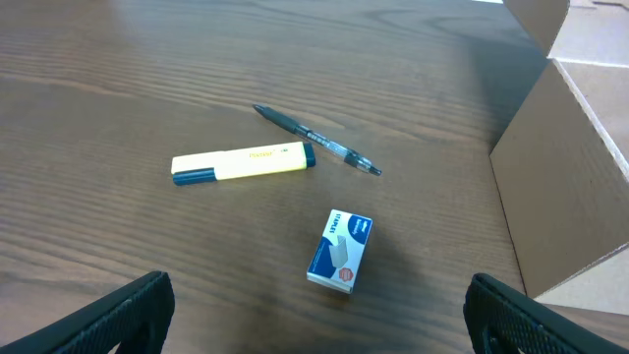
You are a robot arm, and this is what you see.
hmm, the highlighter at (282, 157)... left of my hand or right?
Left.
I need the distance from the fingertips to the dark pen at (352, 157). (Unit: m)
0.193 meters.
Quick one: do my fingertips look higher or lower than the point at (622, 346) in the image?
Higher.
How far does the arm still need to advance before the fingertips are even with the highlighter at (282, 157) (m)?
0.176 meters.
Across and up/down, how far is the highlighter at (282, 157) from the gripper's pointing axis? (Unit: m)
0.028 meters left and 0.031 meters down.
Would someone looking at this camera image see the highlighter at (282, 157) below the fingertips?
No.
